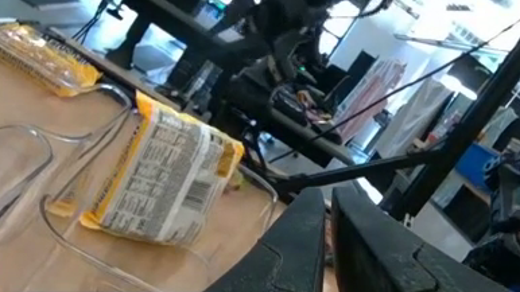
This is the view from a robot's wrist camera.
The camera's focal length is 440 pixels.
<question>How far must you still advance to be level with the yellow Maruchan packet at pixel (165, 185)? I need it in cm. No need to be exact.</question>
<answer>24</answer>
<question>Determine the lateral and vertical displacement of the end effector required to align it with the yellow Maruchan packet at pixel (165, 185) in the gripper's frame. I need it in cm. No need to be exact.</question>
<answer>left by 11 and down by 11</answer>
